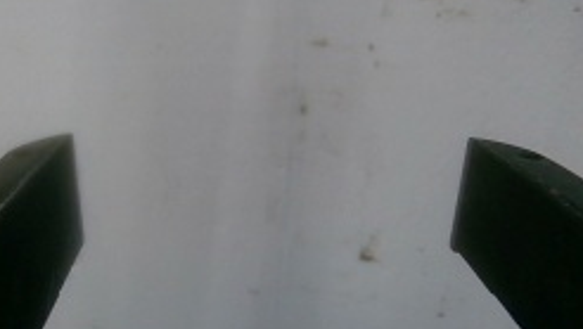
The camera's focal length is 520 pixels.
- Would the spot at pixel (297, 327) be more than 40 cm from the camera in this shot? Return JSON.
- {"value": false}
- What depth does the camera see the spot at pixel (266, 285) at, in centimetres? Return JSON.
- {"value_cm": 26.1}
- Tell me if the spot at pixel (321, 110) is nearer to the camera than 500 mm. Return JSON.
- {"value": true}
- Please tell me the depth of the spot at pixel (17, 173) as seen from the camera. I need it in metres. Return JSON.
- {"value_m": 0.078}
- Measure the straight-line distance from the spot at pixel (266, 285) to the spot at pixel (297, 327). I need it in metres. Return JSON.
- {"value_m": 0.026}
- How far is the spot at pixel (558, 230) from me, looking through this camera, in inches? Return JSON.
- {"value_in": 3.2}
